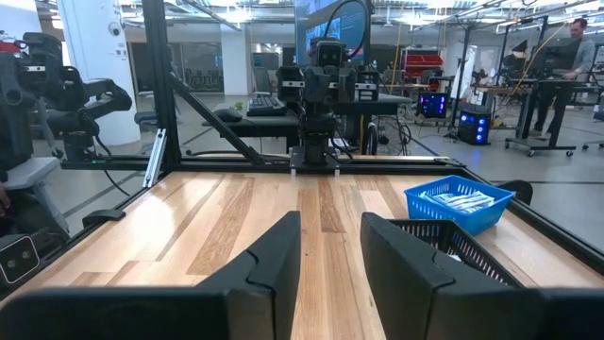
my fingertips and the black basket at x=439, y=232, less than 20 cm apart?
No.
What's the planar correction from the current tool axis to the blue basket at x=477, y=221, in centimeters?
right by 24.4; down by 17.0
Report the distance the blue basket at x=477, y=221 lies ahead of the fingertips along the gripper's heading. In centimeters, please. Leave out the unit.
29.8
